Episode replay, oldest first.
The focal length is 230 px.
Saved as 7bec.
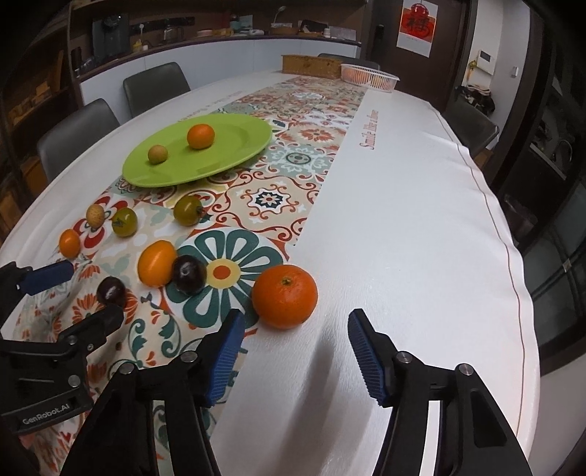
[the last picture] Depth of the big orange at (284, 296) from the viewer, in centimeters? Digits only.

12.5

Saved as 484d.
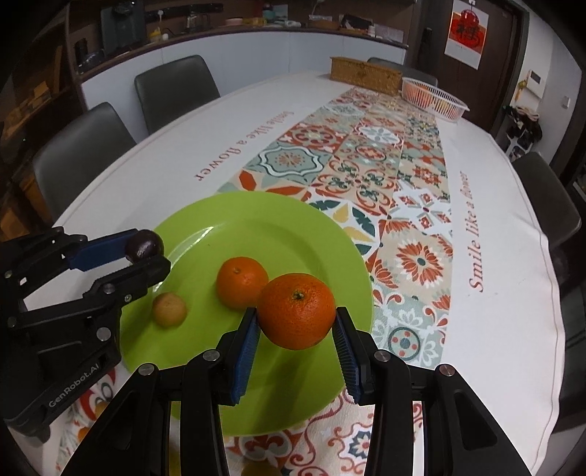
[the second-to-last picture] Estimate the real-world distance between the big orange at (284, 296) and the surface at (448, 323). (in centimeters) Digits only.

13.6

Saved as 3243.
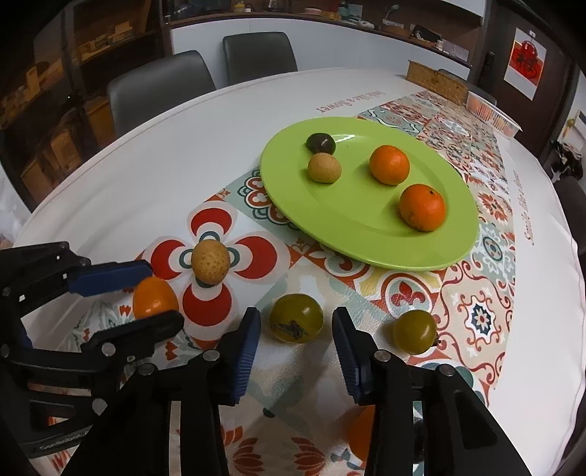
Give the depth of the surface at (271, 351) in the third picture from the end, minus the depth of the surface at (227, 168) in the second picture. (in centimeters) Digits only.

-15.5

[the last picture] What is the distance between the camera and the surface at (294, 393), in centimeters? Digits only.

10.7

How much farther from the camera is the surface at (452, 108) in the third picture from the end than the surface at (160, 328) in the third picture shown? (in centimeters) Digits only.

44.1

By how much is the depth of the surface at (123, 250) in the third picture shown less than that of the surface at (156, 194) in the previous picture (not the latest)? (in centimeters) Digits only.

10.8

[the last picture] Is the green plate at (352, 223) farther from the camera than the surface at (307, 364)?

Yes.

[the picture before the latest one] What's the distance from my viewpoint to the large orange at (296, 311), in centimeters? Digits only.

10.2

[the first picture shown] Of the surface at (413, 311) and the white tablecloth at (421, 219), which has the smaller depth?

surface at (413, 311)

